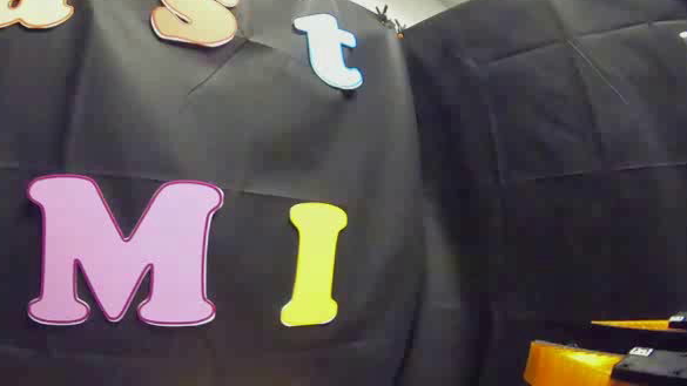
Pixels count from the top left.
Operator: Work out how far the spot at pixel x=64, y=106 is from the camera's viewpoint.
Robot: The spot at pixel x=64, y=106 sits about 0.498 m away.
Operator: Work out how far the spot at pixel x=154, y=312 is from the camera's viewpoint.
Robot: The spot at pixel x=154, y=312 sits about 0.561 m away.
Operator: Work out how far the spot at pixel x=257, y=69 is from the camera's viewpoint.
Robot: The spot at pixel x=257, y=69 sits about 0.725 m away.
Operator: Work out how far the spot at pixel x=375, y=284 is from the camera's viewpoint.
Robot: The spot at pixel x=375, y=284 sits about 0.786 m away.
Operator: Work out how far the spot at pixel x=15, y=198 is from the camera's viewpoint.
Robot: The spot at pixel x=15, y=198 sits about 0.436 m away.
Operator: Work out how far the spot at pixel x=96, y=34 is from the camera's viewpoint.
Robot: The spot at pixel x=96, y=34 sits about 0.534 m away.
